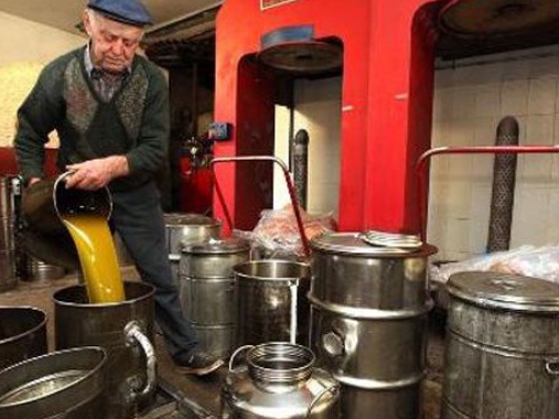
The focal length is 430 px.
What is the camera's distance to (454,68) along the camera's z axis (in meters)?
3.32

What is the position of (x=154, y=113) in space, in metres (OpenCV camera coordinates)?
(-0.55, -0.42, 1.93)

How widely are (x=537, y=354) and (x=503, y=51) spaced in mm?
2533

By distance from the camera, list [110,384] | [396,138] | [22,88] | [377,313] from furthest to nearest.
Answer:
1. [22,88]
2. [396,138]
3. [377,313]
4. [110,384]

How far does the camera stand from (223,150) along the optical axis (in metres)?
3.61

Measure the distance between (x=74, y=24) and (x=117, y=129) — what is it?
5.03m

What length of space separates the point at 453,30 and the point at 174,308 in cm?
233

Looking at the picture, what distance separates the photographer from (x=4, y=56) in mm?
5616

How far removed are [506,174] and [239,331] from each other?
204cm

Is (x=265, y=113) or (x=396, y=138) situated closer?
(x=396, y=138)

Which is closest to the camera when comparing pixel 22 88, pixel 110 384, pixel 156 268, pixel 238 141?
pixel 110 384

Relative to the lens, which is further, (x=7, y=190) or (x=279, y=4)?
(x=7, y=190)

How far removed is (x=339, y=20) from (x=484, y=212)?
5.79ft

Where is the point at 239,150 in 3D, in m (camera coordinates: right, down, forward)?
(-0.32, -0.49, 3.59)

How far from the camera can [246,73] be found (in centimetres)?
353

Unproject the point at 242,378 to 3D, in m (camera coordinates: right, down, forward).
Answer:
(-0.11, 0.52, 1.31)

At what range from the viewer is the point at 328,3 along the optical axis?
2780mm

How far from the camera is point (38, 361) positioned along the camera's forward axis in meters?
1.04

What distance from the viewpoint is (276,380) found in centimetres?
122

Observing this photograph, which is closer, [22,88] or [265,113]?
[265,113]

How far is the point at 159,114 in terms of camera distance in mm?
1937

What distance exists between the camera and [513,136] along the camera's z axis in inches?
114

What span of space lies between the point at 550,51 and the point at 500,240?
1348 millimetres
